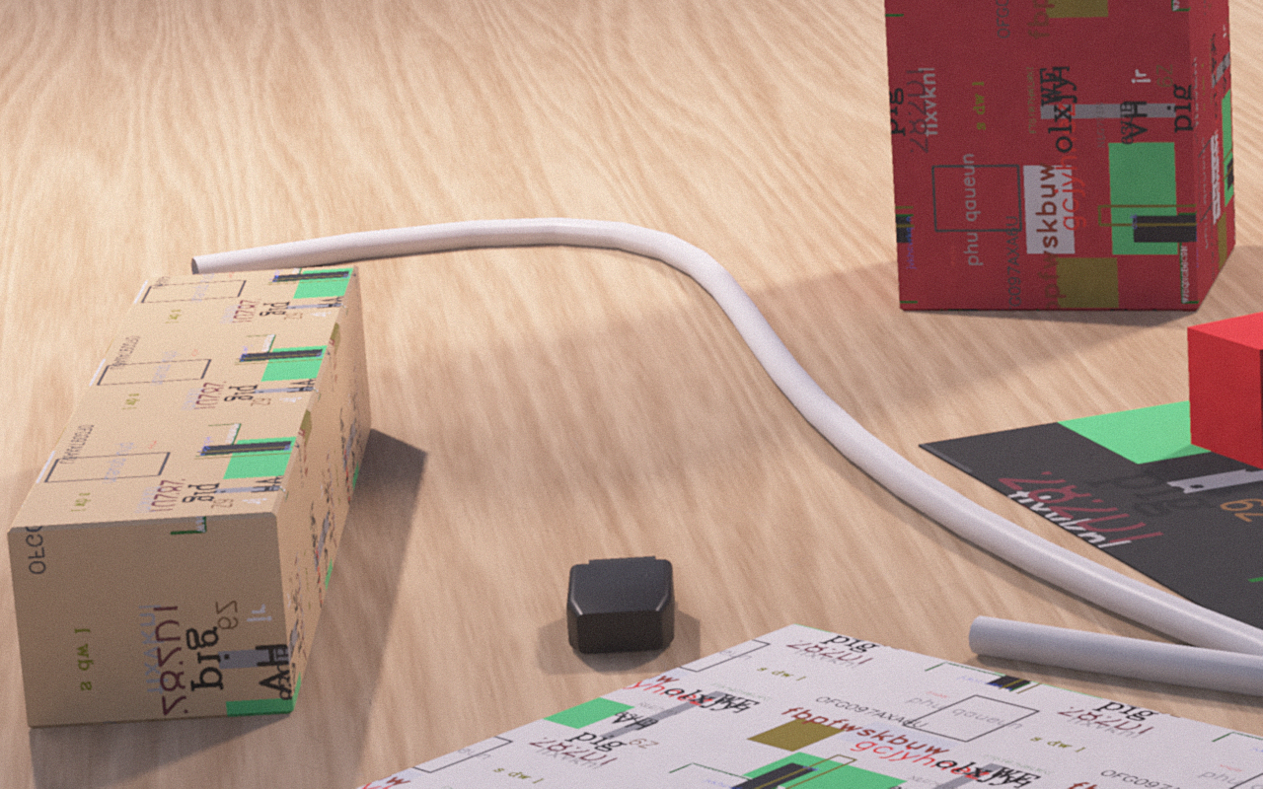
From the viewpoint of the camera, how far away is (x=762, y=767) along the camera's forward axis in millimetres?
649

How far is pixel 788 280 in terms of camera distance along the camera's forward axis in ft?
3.316

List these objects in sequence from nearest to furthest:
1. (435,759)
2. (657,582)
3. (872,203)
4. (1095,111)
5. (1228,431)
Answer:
(435,759), (657,582), (1228,431), (1095,111), (872,203)

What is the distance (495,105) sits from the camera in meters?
1.263

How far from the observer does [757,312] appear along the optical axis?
954mm

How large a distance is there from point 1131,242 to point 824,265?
0.098 metres

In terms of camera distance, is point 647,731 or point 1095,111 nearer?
point 647,731

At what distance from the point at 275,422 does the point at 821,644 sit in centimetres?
12.1

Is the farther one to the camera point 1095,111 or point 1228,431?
point 1095,111

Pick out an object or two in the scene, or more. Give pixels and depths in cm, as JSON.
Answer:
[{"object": "plug", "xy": [621, 605], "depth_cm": 73.6}]

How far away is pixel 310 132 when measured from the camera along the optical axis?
1239 mm

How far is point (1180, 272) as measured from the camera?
3.122 ft

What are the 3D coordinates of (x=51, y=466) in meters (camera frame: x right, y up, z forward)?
(-0.104, -0.013, 0.746)

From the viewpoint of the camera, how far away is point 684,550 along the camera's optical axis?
79.7cm

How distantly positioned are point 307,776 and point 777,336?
27.1 centimetres

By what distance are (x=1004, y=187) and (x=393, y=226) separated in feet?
0.683

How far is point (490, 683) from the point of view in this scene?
0.726 metres

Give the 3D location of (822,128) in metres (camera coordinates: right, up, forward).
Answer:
(0.055, 0.077, 1.193)
